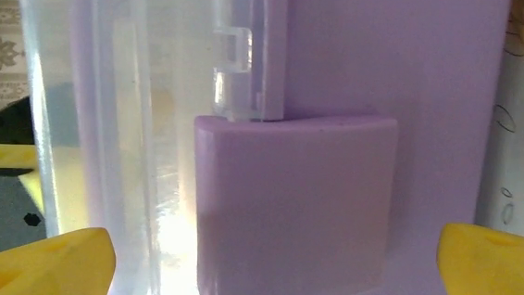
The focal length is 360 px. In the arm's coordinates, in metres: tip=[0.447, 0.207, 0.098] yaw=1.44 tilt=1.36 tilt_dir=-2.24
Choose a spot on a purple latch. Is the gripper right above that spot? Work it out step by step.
Purple latch: at (292, 207)
Spot straight below the gripper: (397, 231)
Gap right in the picture ≈ 0.016 m (measured parallel to the ground, though from here the point appears left of the landing spot)
Gap up in the picture ≈ 0.011 m
Picture right, in the arm's axes = (cos(yaw), sin(yaw)) = (cos(1.44), sin(1.44)) = (0.130, 0.991)
Picture up, in the arm's axes = (-sin(yaw), cos(yaw)) = (-0.991, 0.130)
Move = gap right × picture right + gap up × picture up = 0.016 × (0.130, 0.991) + 0.011 × (-0.991, 0.130) = (-0.009, 0.017) m
New position = tip + move = (0.447, 0.207) + (-0.009, 0.017) = (0.438, 0.224) m
Distance to move = √((-0.009)² + 0.017²) = 0.019 m
Lined up (within 0.02 m)? 0.019 < 0.02, so yes
